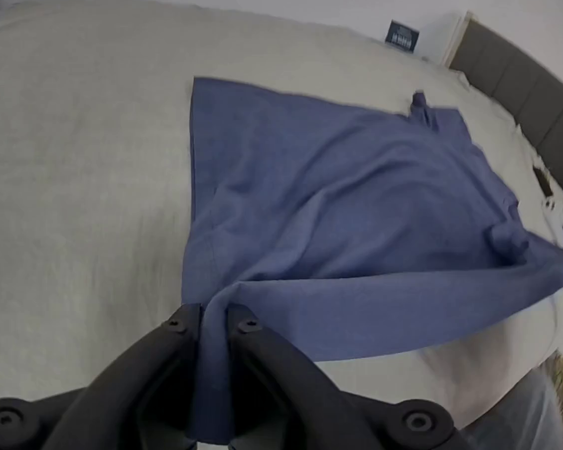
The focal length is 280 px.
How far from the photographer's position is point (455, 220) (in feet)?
1.262

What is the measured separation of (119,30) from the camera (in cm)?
45.9

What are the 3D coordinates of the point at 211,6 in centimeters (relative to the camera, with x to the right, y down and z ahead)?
(-22.3, -83.2, 83.2)

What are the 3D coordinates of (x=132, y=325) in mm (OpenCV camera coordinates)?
(-103, 77, 179)

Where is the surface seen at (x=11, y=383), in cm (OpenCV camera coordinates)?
(-17.5, 12.5, 11.5)

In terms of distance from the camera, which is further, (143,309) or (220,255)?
(220,255)

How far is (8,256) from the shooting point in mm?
159

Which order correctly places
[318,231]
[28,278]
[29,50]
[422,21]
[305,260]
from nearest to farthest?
1. [28,278]
2. [305,260]
3. [318,231]
4. [29,50]
5. [422,21]

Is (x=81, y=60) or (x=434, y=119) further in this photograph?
(x=434, y=119)

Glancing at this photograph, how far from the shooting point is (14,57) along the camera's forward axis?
0.299m

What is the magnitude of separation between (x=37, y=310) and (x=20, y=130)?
0.796ft

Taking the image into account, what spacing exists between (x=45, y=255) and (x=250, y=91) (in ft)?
1.173

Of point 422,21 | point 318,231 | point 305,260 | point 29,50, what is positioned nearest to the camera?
point 305,260

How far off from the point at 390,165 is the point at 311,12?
0.919 m

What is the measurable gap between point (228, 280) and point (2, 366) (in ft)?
0.630

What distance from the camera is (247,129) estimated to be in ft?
1.118

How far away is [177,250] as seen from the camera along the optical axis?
22.5 centimetres

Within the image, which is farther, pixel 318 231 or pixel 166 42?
pixel 166 42

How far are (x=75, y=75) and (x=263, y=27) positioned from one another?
574 mm

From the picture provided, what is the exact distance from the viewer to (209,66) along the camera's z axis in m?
0.429

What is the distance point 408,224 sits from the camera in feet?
1.120

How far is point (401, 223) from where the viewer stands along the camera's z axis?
338 millimetres

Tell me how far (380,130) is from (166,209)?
0.378 meters
